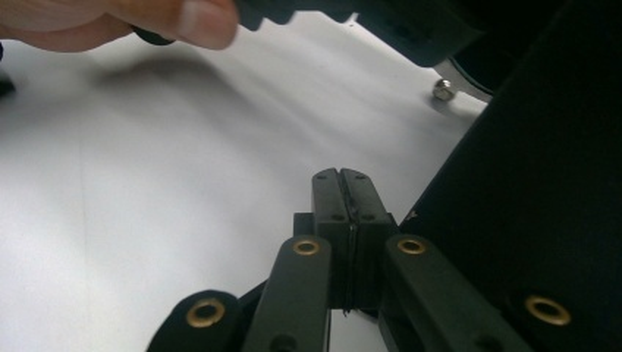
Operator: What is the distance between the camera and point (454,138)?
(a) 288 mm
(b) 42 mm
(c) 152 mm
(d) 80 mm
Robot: c
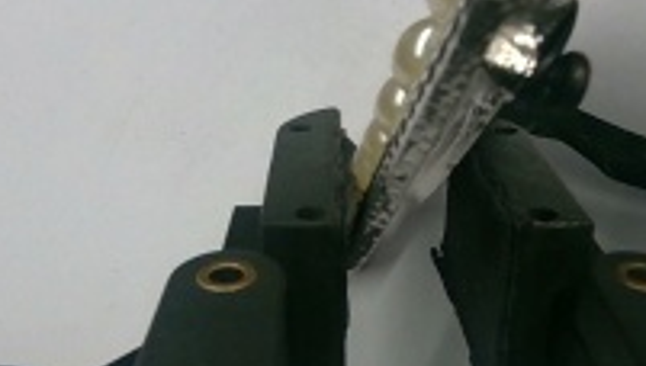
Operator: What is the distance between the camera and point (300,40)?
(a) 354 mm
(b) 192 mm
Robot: b
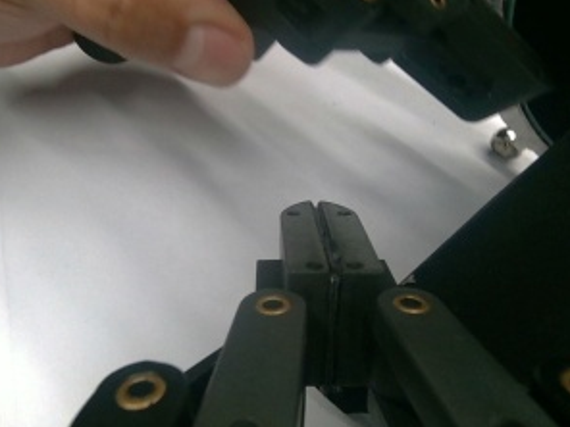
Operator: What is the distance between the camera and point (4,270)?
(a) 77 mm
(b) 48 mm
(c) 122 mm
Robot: c
